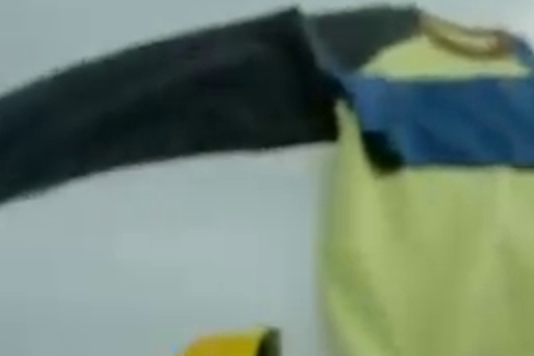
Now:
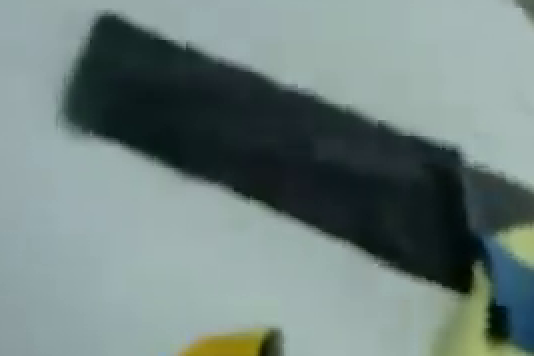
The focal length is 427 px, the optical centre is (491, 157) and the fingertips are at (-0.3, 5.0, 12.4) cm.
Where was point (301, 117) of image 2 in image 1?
[115, 75]
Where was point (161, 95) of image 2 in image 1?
[8, 138]
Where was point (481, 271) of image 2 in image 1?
[343, 108]
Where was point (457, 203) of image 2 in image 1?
[305, 57]
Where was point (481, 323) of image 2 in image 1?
[359, 158]
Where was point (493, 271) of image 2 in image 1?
[355, 102]
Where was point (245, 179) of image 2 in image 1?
[96, 157]
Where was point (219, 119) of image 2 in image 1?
[57, 123]
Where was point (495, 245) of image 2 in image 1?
[359, 77]
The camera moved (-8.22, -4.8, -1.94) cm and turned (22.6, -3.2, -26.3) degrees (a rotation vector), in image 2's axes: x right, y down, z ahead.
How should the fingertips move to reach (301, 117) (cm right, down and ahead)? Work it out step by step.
Same point in image 1: (115, 75)
Lens distortion: too large to triangulate
Estimated depth ≈ 27.5 cm
Right of the camera ≈ -13.2 cm
Down from the camera ≈ -2.8 cm
Offset = (right, down, depth) - fingertips = (-13.2, -2.8, 27.5) - (-0.3, 5.0, 12.4) = (-12.9, -7.8, 15.1) cm
If I closed now, would that point be between the fingertips? no
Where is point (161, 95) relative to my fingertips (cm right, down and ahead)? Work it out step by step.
Same point in image 1: (8, 138)
Lens distortion: too large to triangulate
Estimated depth ≈ 18.8 cm
Right of the camera ≈ -18.9 cm
Down from the camera ≈ -3.6 cm
Offset = (right, down, depth) - fingertips = (-18.9, -3.6, 18.8) - (-0.3, 5.0, 12.4) = (-18.6, -8.6, 6.4) cm
If I closed now, would that point be between the fingertips? no
